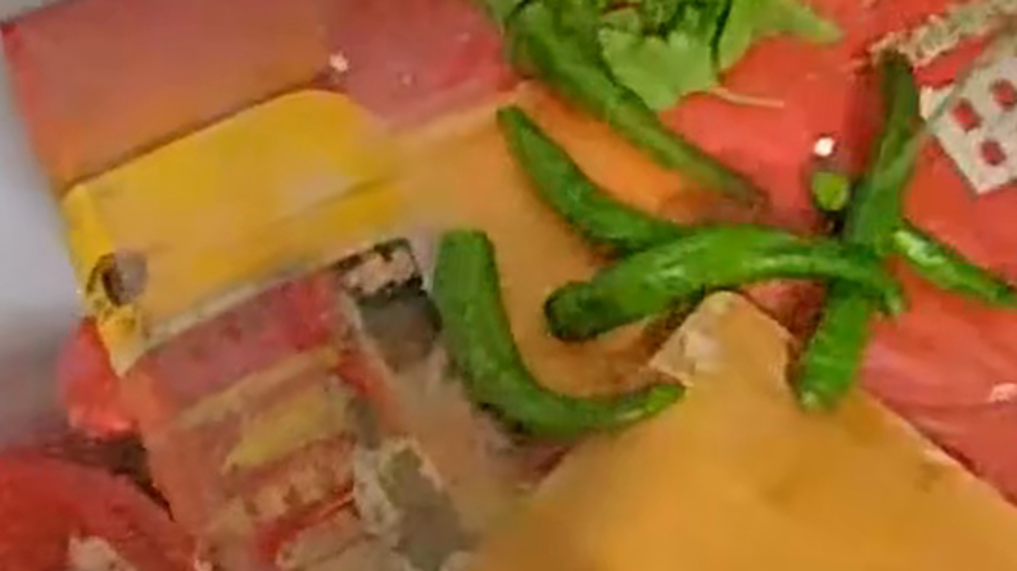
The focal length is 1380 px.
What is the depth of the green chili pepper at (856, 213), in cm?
49.9
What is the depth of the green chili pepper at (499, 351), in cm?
50.5
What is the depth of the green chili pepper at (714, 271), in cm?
49.1
